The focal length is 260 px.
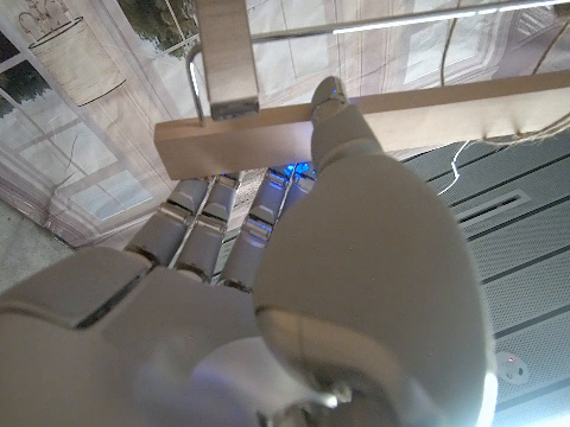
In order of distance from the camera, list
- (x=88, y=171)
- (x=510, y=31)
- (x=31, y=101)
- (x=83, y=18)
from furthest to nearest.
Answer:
1. (x=510, y=31)
2. (x=88, y=171)
3. (x=31, y=101)
4. (x=83, y=18)

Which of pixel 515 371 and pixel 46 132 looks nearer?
pixel 46 132

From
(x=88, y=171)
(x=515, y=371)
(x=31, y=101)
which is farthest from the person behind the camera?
(x=515, y=371)

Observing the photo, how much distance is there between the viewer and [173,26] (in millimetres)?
471

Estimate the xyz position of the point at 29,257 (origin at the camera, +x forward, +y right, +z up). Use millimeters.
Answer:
(633, -691, -111)

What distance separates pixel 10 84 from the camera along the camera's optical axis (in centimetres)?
44.0

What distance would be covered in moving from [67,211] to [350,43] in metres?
0.80

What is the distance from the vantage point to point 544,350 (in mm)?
1218

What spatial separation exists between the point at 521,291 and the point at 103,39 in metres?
1.77

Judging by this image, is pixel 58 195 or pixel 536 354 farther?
pixel 536 354

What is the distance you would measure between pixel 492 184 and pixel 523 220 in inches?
9.22

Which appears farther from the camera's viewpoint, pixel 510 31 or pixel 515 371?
pixel 515 371

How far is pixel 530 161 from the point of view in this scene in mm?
1669

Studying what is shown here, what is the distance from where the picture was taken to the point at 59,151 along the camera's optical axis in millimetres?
544

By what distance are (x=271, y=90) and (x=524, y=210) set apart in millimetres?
1567

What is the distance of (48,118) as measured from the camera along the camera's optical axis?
0.49 meters

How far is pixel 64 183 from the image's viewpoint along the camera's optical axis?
59.8 cm

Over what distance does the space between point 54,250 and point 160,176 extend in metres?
0.41

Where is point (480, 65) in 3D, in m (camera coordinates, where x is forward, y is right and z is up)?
(0.744, 0.487, 0.345)

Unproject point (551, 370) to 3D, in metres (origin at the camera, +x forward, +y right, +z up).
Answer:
(1.185, 1.068, -0.593)

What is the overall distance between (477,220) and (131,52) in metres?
1.71

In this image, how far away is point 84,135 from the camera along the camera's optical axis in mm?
541

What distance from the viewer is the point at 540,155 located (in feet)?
5.50
